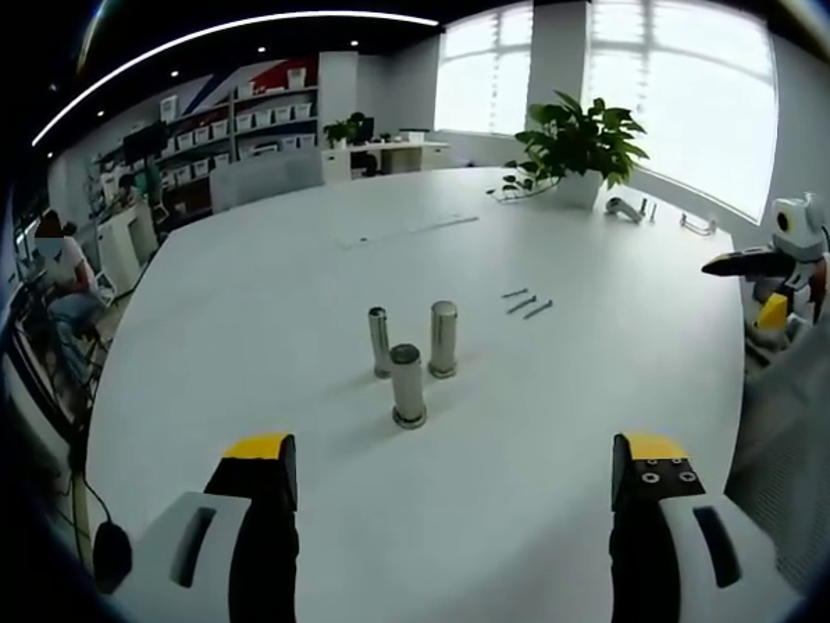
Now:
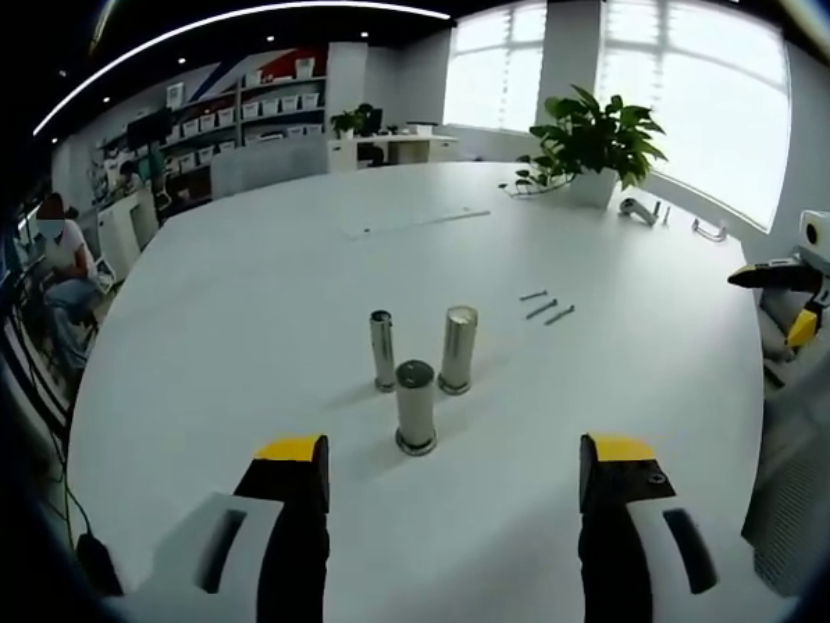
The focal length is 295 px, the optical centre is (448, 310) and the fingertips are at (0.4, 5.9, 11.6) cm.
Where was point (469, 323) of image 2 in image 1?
[450, 315]
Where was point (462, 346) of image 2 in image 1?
[445, 336]
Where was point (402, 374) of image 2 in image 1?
[394, 355]
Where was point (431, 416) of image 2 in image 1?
[421, 395]
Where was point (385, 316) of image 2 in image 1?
[381, 311]
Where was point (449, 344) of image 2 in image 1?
[435, 334]
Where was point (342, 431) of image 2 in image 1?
[342, 413]
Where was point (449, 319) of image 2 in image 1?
[434, 312]
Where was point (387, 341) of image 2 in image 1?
[383, 333]
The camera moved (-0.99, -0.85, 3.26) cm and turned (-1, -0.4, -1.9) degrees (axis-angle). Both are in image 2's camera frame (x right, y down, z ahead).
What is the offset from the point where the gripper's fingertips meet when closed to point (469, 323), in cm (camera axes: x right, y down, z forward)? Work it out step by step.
Same point in image 1: (450, 315)
Lens distortion: small
With the camera's turn undone = (450, 315) rotated by (1, 0.4, 1.9) degrees = (452, 310)
Parallax in x = 452 − 469 = -17 px
Pixels from centre = 452 − 448 = 4 px
Depth = (focal length × move right − pixels from centre × move ahead) ÷ parallax = (295 × (-0.99) − 4 × 3.26) ÷ (-17) = (-292.05 − 13.04) ÷ (-17) = -305.09 ÷ (-17) = 17.9 cm
Right of the camera = (x − centre x) × depth ÷ focal length = (469 − 448) × 17.9 ÷ 295 = 1.3 cm
Down from the camera = (y − centre y) × depth ÷ focal length = (323 − 310) × 17.9 ÷ 295 = 0.8 cm
From the fingertips = (right, down, depth) − fingertips = (1.3, 0.8, 17.9) − (0.4, 5.9, 11.6) = (0.9, -5.1, 6.3) cm
Between the fingers? no
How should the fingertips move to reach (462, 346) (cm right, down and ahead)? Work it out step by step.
Same point in image 1: (445, 336)
Lens distortion: small
With the camera's turn undone = (445, 336) rotated by (1, 0.4, 1.9) degrees = (446, 331)
Parallax in x = 446 − 462 = -16 px
Pixels from centre = 446 − 448 = -2 px
Depth = (focal length × move right − pixels from centre × move ahead) ÷ parallax = (295 × (-0.99) − (-2) × 3.26) ÷ (-16) = (-292.05 − (-6.52)) ÷ (-16) = -285.53 ÷ (-16) = 17.8 cm
Right of the camera = (x − centre x) × depth ÷ focal length = (462 − 448) × 17.8 ÷ 295 = 0.8 cm
Down from the camera = (y − centre y) × depth ÷ focal length = (346 − 310) × 17.8 ÷ 295 = 2.2 cm
From the fingertips = (right, down, depth) − fingertips = (0.8, 2.2, 17.8) − (0.4, 5.9, 11.6) = (0.4, -3.7, 6.2) cm
Between the fingers? no
